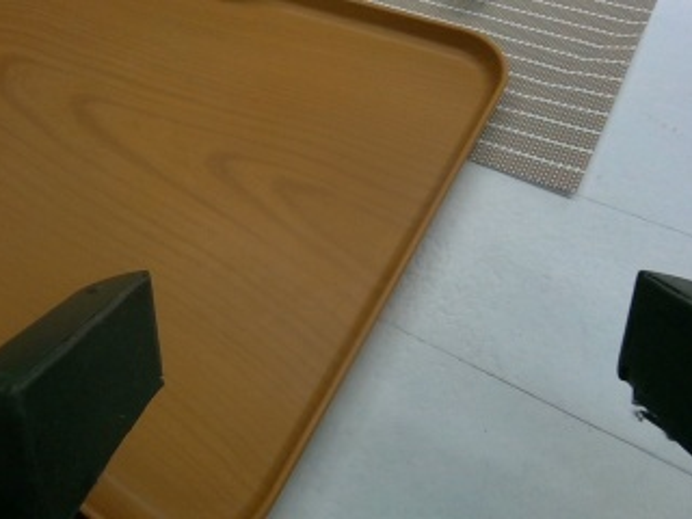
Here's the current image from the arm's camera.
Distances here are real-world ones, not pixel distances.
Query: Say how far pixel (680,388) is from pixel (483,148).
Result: 160 millimetres
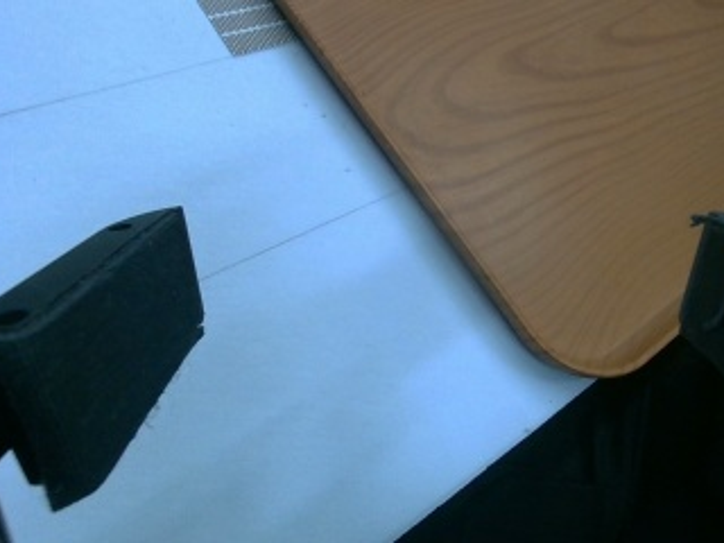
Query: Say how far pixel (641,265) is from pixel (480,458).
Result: 114 millimetres
